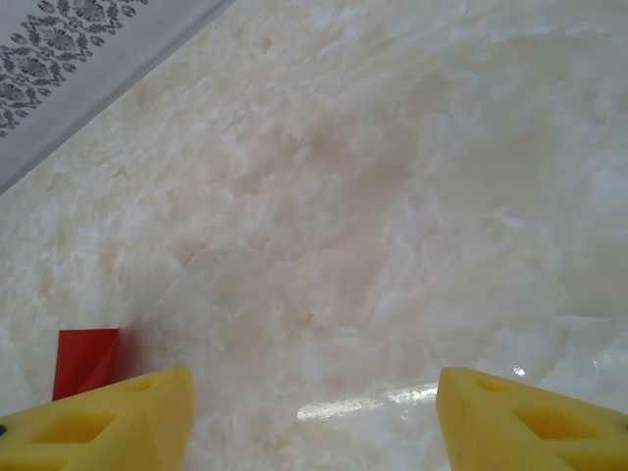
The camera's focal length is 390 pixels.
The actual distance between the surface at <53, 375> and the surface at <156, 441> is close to 42.5 cm.
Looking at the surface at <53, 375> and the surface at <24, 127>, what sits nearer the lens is the surface at <53, 375>.
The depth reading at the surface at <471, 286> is 22.0 cm.
